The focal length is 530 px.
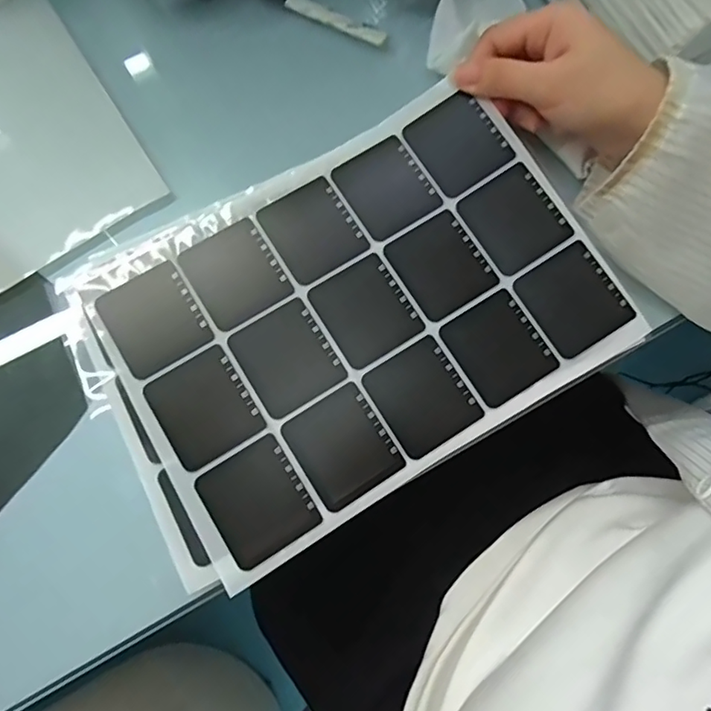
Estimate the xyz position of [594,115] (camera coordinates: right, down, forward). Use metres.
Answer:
(0.133, -0.134, 0.295)

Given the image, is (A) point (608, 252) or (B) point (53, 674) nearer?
(A) point (608, 252)

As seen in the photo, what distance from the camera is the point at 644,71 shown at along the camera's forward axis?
0.289 m

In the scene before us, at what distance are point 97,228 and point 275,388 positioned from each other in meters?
0.155

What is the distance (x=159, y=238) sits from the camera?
12.46 inches

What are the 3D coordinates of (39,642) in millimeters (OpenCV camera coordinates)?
(-266, 242, 454)

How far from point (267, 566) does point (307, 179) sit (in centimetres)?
22.3

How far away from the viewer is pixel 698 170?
0.279 m

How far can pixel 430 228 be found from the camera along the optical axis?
32.1 centimetres

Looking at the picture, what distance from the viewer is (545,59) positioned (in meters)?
0.303

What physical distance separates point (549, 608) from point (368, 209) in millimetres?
244

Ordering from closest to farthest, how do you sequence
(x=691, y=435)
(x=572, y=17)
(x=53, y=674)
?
(x=572, y=17) < (x=691, y=435) < (x=53, y=674)

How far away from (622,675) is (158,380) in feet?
0.856

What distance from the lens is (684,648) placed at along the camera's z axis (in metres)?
0.216

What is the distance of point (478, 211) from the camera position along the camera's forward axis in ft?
1.053

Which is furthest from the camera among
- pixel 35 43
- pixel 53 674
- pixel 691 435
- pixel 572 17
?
pixel 53 674

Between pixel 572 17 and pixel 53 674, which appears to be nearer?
pixel 572 17

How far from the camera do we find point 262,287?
31.1 cm

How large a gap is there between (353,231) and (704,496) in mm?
237

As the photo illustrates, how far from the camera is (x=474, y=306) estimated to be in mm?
312

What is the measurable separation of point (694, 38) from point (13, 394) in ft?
1.669

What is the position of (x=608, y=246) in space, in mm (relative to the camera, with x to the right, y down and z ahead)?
(155, -67, 326)

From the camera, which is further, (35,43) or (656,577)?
(35,43)
